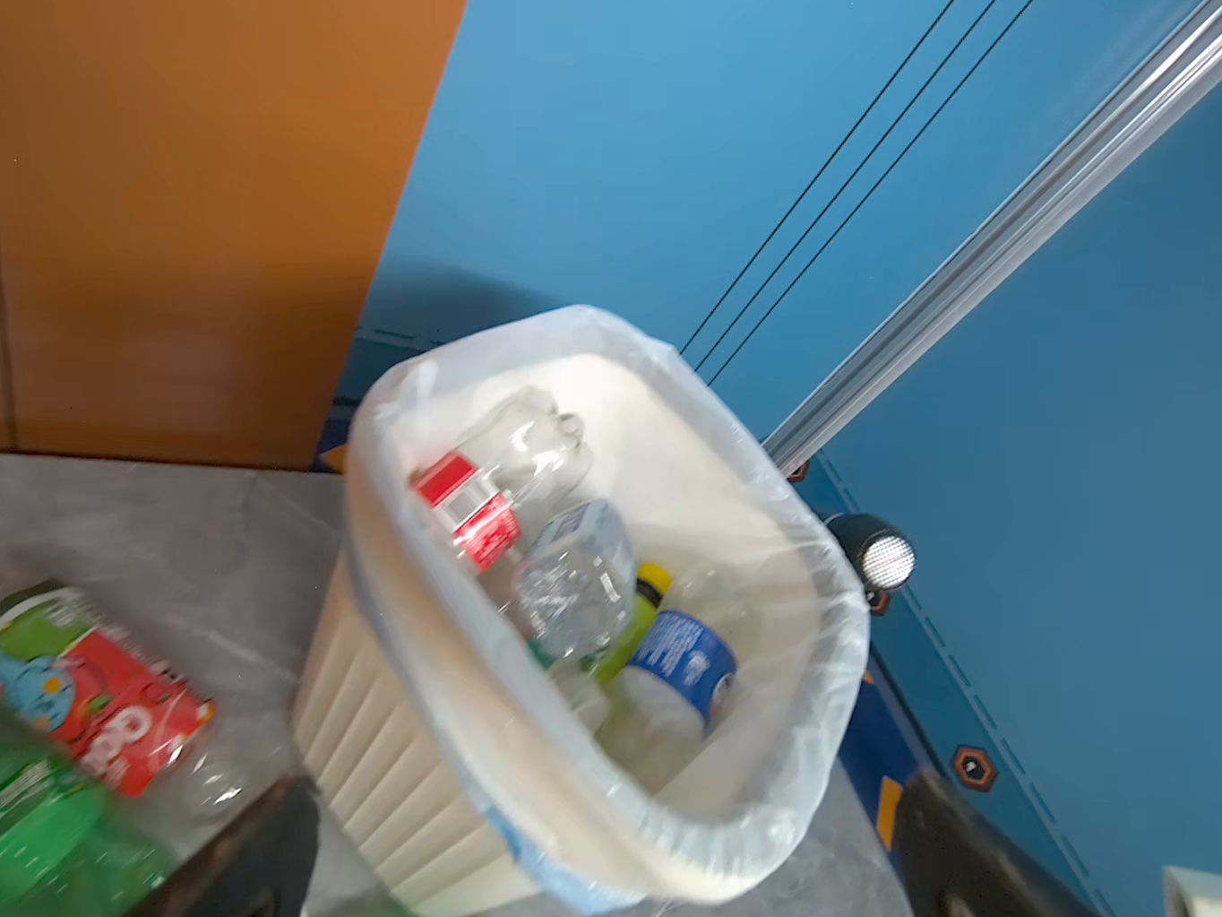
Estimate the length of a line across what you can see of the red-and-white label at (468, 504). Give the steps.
Physical size ≈ 5.7 cm
Edge pixels: (436, 463), (504, 549)
Size in pixels = sqrt((504 - 436)^2 + (549 - 463)^2) = 110 px
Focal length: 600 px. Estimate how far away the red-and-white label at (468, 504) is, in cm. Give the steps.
Distance from the camera = focal length * physical size / size in pixels = 600 * 5.7 / 110 = 31.1 cm
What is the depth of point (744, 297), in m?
0.614
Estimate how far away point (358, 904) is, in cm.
38.9
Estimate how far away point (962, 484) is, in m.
0.688
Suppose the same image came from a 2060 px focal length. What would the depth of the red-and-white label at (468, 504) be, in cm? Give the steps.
Distance from the camera = focal length * physical size / size in pixels = 2060 * 5.7 / 110 = 106.7 cm
